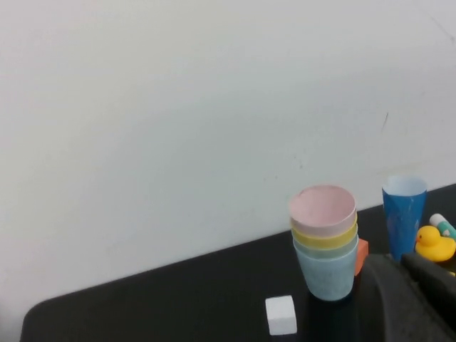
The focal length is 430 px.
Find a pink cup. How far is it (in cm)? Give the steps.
Position in the image: (322, 209)
Endpoints: (290, 211), (355, 211)
Size in pixels = 355 - 290 = 65 px
True size ≈ 7.5 cm
Depth = focal length * true size / size in pixels = 430 * 7.5 / 65 = 49.6 cm
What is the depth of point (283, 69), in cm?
61.3
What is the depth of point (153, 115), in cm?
58.3
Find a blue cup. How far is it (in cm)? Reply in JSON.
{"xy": [404, 192], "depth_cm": 58.1}
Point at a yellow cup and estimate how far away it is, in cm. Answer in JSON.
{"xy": [340, 240], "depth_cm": 50.8}
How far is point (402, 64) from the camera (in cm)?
67.2
